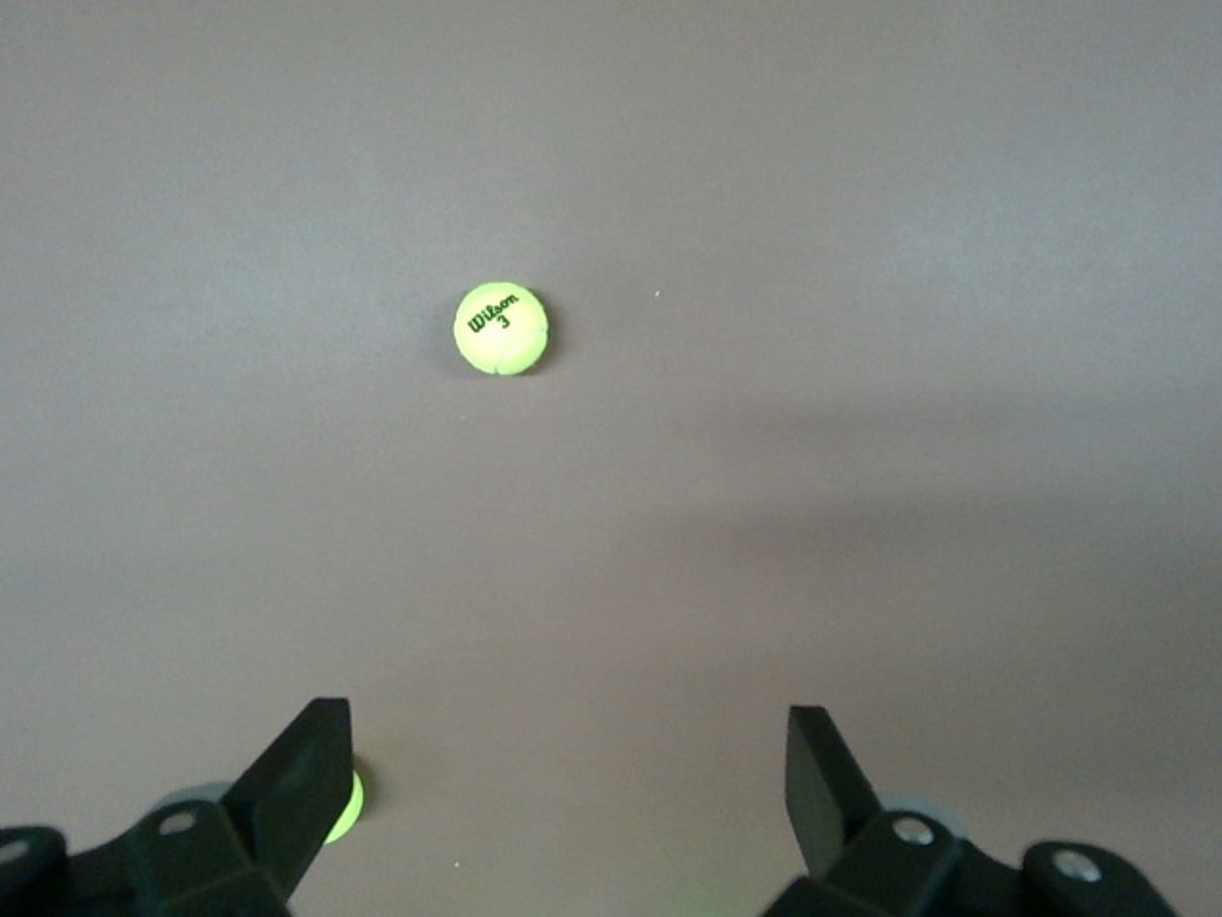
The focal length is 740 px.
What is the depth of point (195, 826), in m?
0.105
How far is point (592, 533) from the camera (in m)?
0.615
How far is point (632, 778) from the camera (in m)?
0.651
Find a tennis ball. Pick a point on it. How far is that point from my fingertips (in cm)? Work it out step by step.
Where the fingertips would meet: pixel (570, 746), depth ≈ 16.4 cm
Tennis ball: pixel (503, 319), depth ≈ 52.4 cm
Ahead = object depth − fingertip depth = 52.4 − 16.4 = 36.0 cm
Right of the fingertips ≈ -7.0 cm
Down from the fingertips ≈ -16.6 cm
Distance = √(ahead² + right² + down²) = √(36.0² + (-7.0)² + (-16.6)²) = 40.3 cm
